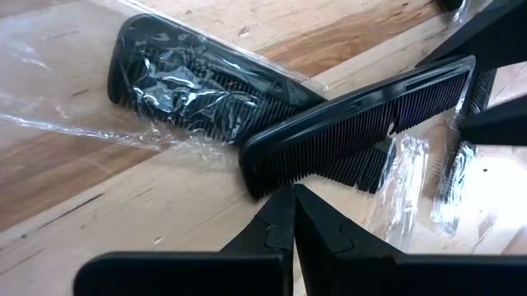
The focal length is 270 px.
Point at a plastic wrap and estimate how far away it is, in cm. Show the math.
Location: (193, 86)
Edge pixels: (146, 147), (169, 21)
Apparent span = √((169 - 146)² + (147 - 21)²) = 128 px
True span ≈ 3.8 cm
Depth = focal length · true span / apparent span = 270 · 3.8 / 128 = 8.0 cm
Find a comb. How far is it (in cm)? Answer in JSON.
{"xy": [324, 134], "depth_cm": 10.2}
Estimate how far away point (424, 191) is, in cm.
16.0
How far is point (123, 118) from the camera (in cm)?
7.6
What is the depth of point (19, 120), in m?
0.065
